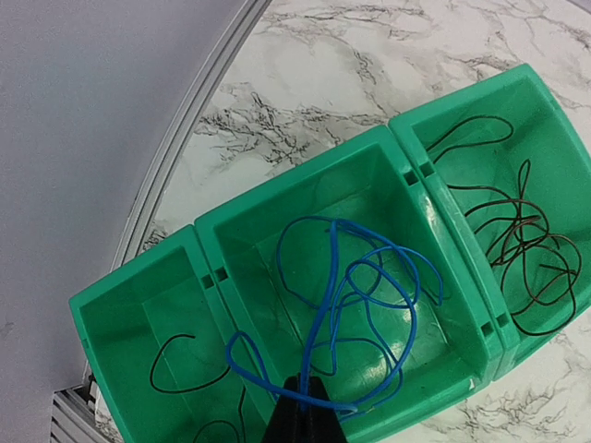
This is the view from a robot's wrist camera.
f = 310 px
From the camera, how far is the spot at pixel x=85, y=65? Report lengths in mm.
I'd say 194 millimeters.

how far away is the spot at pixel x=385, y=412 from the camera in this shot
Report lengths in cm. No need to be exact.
The camera is 17 centimeters from the spot at pixel x=385, y=412.

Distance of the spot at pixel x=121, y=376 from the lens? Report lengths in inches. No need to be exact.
Close to 7 inches.

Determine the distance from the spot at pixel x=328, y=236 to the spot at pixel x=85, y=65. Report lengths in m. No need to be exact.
Straight line: 0.25 meters.

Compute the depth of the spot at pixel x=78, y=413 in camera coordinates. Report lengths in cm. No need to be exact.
The camera is 25 centimeters from the spot at pixel x=78, y=413.

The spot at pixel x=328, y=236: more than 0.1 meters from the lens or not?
Yes

